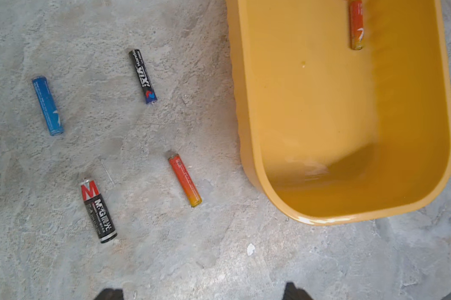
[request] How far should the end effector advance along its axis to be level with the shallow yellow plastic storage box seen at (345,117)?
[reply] 182 millimeters ahead.
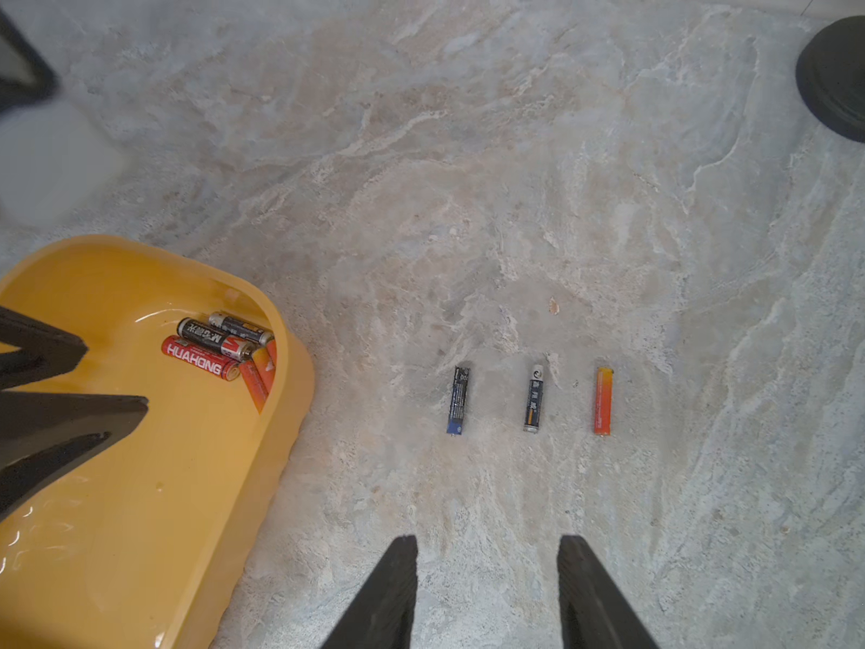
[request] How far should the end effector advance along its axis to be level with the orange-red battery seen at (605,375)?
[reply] 152 millimeters ahead.
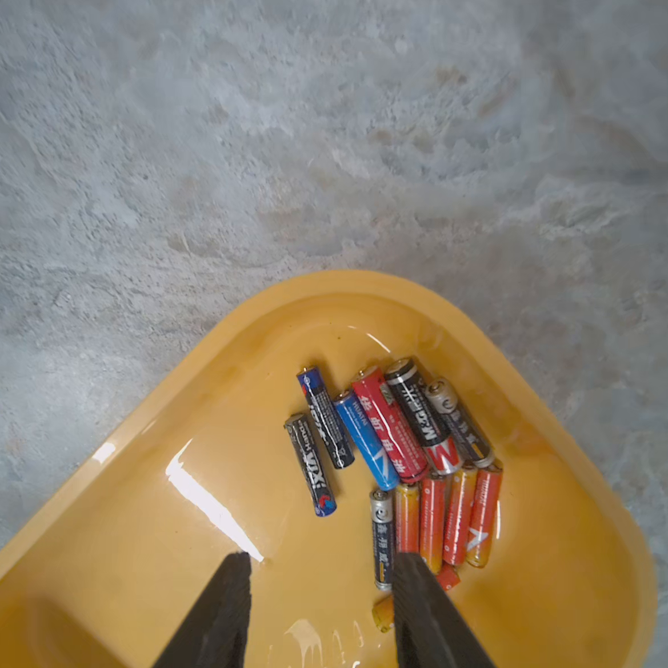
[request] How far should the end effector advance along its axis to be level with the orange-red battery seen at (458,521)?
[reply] 58 millimeters ahead.
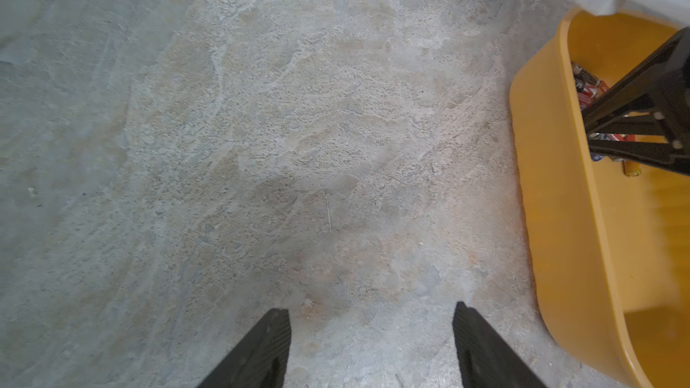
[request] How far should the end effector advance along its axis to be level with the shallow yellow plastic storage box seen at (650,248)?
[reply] 110 millimeters ahead.
